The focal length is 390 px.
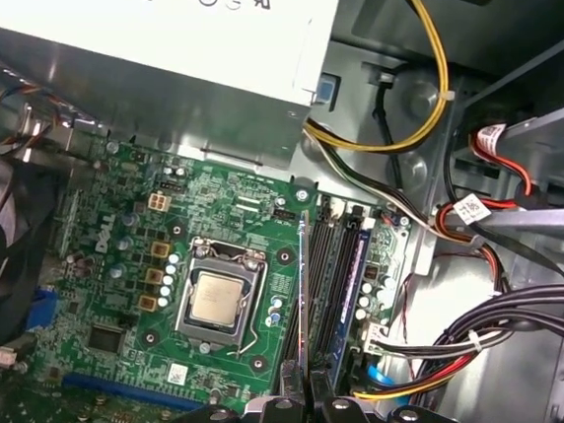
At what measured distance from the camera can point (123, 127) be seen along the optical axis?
26.1cm

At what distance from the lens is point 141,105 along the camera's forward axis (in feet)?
0.612

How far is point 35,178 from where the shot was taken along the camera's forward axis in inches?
7.62

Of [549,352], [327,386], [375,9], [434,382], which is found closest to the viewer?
[327,386]

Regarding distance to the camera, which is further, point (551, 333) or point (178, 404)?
point (551, 333)

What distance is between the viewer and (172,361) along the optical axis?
260mm

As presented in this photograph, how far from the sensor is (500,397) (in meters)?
0.286

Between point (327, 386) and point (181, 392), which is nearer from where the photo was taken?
point (327, 386)

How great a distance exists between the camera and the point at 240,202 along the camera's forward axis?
0.266 m

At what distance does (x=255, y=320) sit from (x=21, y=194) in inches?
6.14

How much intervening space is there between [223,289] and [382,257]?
0.110 meters

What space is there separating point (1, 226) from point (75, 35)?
111mm

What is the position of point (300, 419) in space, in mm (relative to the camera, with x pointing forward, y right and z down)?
(96, 5, 52)

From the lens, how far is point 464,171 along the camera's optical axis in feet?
0.915

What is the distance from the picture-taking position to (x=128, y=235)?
0.262 m

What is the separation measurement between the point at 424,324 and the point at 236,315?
0.452 feet

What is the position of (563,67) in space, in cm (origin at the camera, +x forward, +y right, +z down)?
(18.4, 13.2, -6.7)
